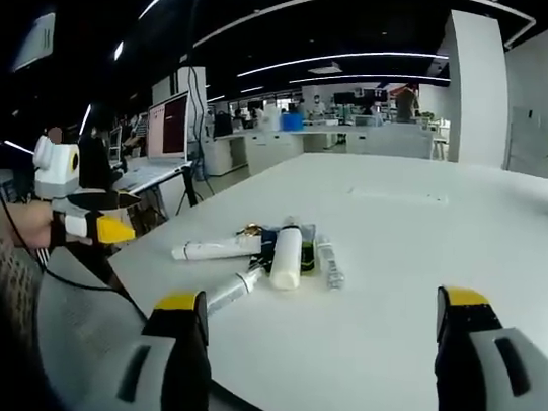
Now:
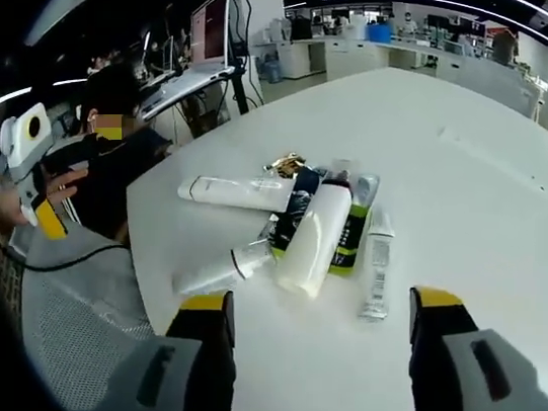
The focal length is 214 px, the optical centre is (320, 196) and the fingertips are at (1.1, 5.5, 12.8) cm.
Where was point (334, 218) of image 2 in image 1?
[295, 242]
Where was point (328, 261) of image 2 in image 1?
[299, 264]
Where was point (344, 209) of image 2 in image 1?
[299, 239]
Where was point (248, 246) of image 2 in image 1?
[246, 270]
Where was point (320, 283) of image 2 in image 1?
[299, 276]
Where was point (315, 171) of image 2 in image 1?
[271, 230]
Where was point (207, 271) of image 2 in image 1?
[222, 287]
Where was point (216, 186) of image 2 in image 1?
[204, 246]
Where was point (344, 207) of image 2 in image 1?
[299, 238]
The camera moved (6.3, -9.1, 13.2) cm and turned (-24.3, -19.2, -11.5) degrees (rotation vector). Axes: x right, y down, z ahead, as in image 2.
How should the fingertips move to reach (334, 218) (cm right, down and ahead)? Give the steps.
Match in image 1: (295, 242)
Lens distortion: small
Corrected for the turn = (295, 242) rotated by (24.3, 19.2, 11.5) degrees = (369, 151)
Parallax in y = 151 - 218 = -67 px
Pixels from centre = 151 - 196 = -45 px
Depth = (focal length * move down - pixels from centre * move ahead) / parallax = (214 * (-9.1) - (-45) * 13.2) / (-67) = (-1947.4 - (-594)) / (-67) = -1353.4 / (-67) = 20.2 cm
Right of the camera = (x - centre x) * depth / focal length = (334 - 320) * 20.2 / 214 = 1.3 cm
Down from the camera = (y - centre y) * depth / focal length = (218 - 196) * 20.2 / 214 = 2.1 cm
Offset = (right, down, depth) - fingertips = (1.3, 2.1, 20.2) - (1.1, 5.5, 12.8) = (0.2, -3.4, 7.4) cm
Is that point where the fingertips would close? no
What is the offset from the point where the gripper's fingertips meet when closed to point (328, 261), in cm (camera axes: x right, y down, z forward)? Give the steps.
Match in image 1: (299, 264)
Lens distortion: small
Corrected for the turn = (299, 264) rotated by (24.3, 19.2, 11.5) degrees = (368, 173)
Parallax in y = 173 - 261 = -88 px
Pixels from centre = 173 - 196 = -23 px
Depth = (focal length * move down - pixels from centre * move ahead) / parallax = (214 * (-9.1) - (-23) * 13.2) / (-88) = (-1947.4 - (-303.6)) / (-88) = -1643.8 / (-88) = 18.7 cm
Right of the camera ~ 0.7 cm
Down from the camera ~ 5.9 cm
Offset = (right, down, depth) - fingertips = (0.7, 5.9, 18.7) - (1.1, 5.5, 12.8) = (-0.4, 0.4, 5.9) cm
Is that point where the fingertips would close? no
